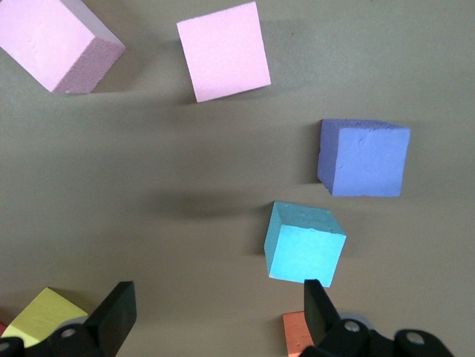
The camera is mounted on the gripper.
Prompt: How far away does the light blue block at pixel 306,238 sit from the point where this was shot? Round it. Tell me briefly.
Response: It's 10 in away.

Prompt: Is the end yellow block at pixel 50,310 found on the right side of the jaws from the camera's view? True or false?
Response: False

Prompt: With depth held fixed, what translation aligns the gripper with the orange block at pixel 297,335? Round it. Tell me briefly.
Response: Shift 3 in right and 5 in down.

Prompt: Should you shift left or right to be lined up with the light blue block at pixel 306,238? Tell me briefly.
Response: The light blue block at pixel 306,238? right.

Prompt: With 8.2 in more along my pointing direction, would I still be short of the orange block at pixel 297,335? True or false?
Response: False

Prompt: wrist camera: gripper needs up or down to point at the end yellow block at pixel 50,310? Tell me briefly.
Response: Go down.

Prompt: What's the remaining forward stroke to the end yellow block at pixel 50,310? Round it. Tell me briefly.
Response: 6 in or so.

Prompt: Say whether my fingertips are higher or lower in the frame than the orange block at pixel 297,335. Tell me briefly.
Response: In the frame, the fingertips appear higher than the orange block at pixel 297,335.

